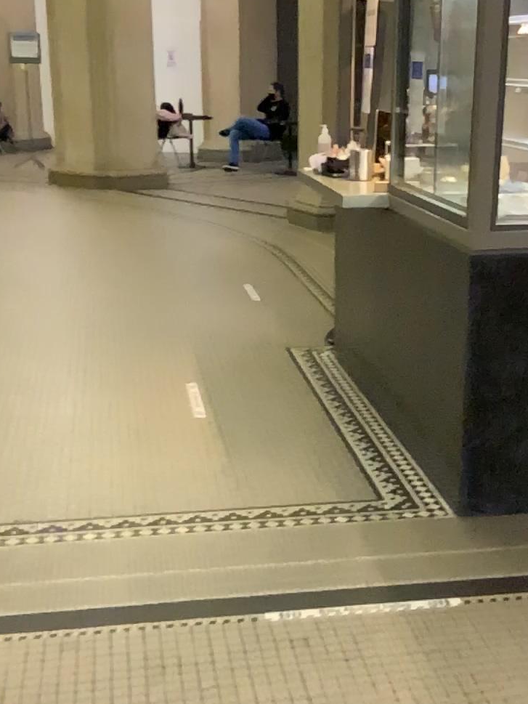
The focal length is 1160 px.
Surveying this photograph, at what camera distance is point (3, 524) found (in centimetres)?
406

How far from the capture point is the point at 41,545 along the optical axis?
153 inches

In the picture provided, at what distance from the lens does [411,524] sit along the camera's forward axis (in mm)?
4025

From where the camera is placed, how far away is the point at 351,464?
461cm

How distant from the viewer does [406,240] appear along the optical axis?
462cm

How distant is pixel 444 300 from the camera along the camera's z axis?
4346 millimetres

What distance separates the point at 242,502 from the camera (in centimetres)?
424

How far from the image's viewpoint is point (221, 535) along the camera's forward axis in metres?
3.95
